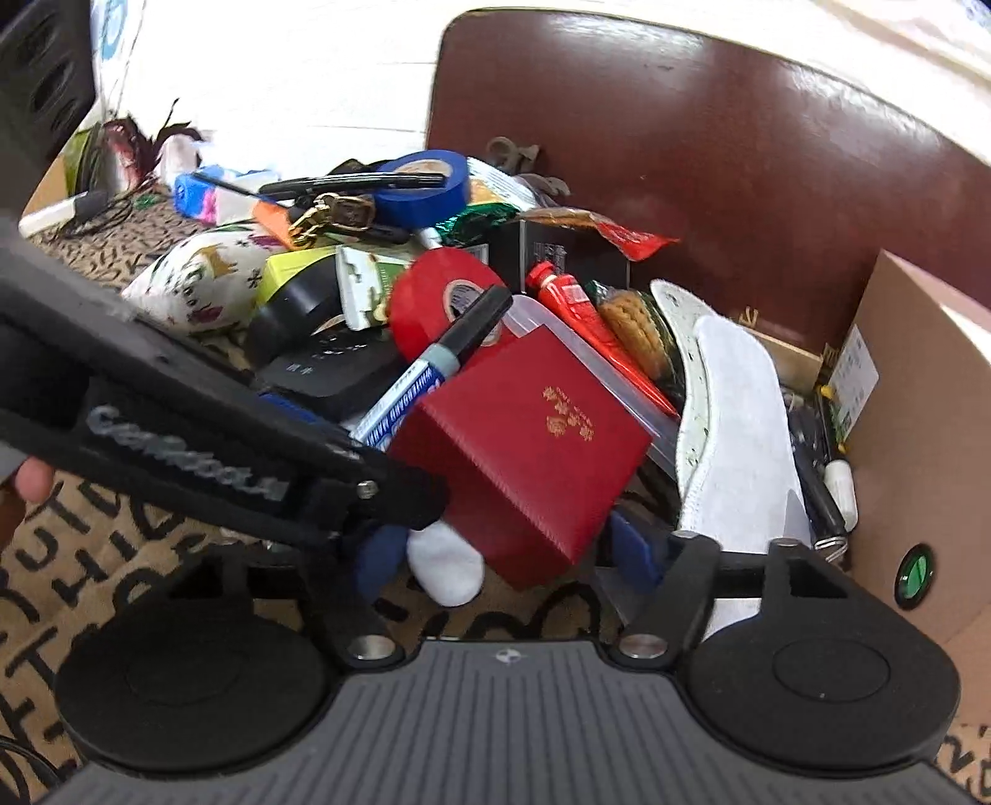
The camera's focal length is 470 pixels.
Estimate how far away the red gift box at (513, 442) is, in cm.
14.9
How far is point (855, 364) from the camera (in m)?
0.24
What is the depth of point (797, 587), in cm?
7.3
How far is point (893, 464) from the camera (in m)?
0.16
